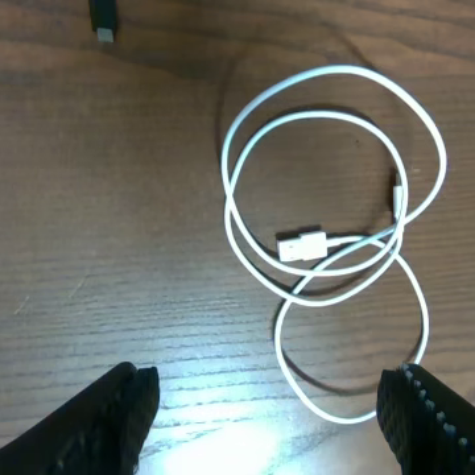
how far is the white plug at column 306, row 248 away from the gripper tips

roughly 13.6 cm

